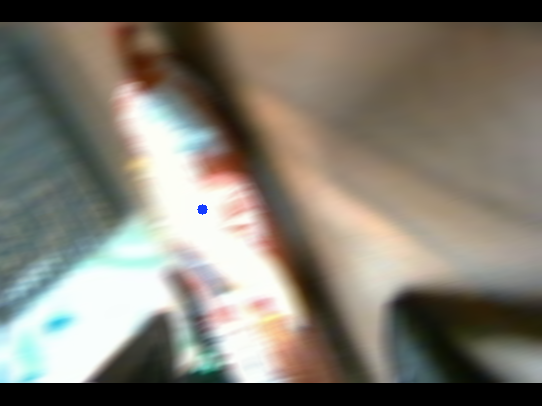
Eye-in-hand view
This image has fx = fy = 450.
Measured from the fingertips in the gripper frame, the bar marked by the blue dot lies 1.7 centimeters to the left, 1.4 centimeters up and 3.1 centimeters forward.
